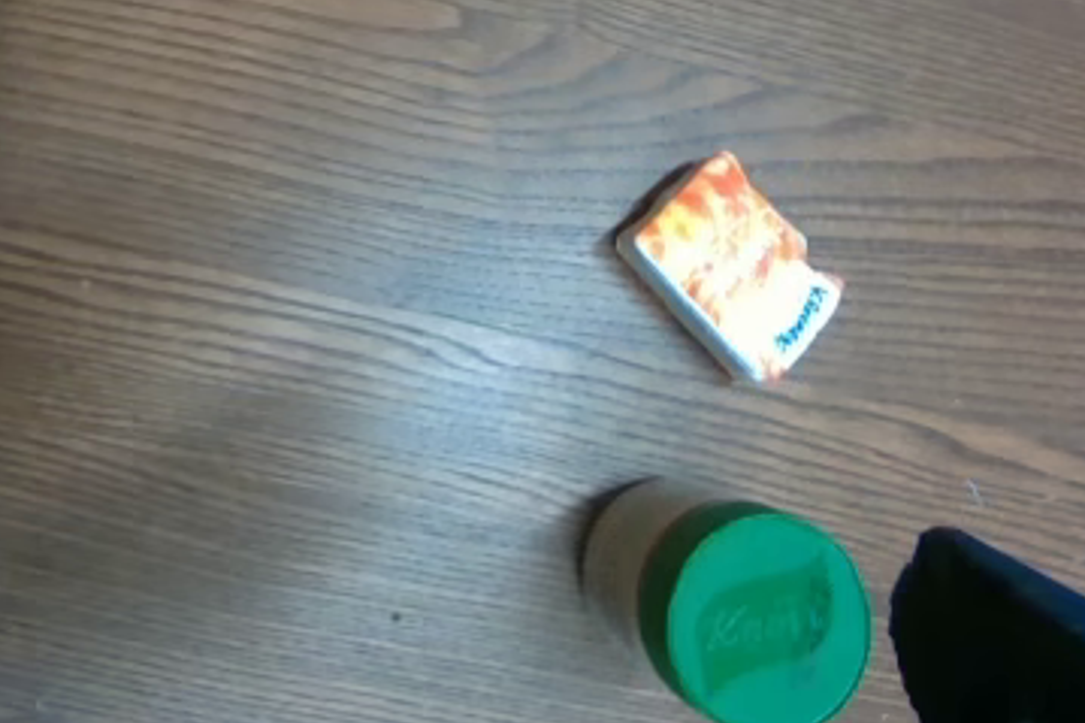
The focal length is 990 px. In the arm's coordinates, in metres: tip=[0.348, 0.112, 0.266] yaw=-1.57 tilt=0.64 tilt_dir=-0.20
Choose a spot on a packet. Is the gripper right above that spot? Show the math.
Packet: at (714, 249)
Going straight down, the gripper lands at: (312, 431)
Gap right in the picture ≈ 0.145 m
Gap up in the picture ≈ 0.068 m
Picture right, in the arm's axes = (cos(yaw), sin(yaw)) = (cos(-1.57), sin(-1.57)) = (0.001, -1.000)
Picture up, in the arm's axes = (-sin(yaw), cos(yaw)) = (1.000, 0.001)
Move = gap right × picture right + gap up × picture up = 0.145 × (0.001, -1.000) + 0.068 × (1.000, 0.001) = (0.068, -0.145) m
Goal = tip + move = (0.348, 0.112) + (0.068, -0.145) = (0.416, -0.033) m
Length of the move = √(0.068² + (-0.145)²) = 0.160 m
Lined up (within 0.02 m)? 0.160 ≥ 0.02, so no
